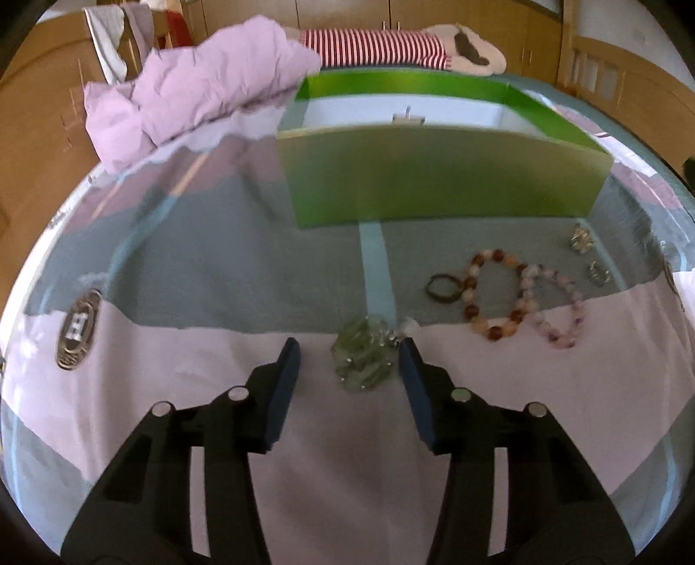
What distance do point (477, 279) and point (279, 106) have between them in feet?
1.43

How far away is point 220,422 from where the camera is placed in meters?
0.06

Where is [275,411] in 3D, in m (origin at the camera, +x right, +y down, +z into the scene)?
(-0.023, 0.043, 0.075)

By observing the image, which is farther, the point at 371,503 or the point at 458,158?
the point at 458,158

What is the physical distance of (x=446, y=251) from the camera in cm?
16.0

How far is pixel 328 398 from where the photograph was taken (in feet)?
0.36

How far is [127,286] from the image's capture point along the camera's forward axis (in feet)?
0.48

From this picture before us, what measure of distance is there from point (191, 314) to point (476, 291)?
0.17 meters

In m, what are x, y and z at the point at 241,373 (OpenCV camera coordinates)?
(-0.053, 0.048, 0.118)

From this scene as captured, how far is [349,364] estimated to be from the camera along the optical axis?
11.9 centimetres

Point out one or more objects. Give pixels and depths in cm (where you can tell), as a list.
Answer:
- oval metal buckle (78, 330)
- pale green glass-bead bracelet (363, 359)
- pink bead bracelet (558, 304)
- green box (435, 178): 15.3 cm
- dark ring-shaped band (443, 288)

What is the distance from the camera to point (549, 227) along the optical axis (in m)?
0.17

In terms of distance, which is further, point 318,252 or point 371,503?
point 318,252

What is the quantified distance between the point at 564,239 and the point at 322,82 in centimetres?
29.8

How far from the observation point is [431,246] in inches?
6.45

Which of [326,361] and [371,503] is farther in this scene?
[326,361]

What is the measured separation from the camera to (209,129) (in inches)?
14.08

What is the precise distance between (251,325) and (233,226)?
0.292 feet
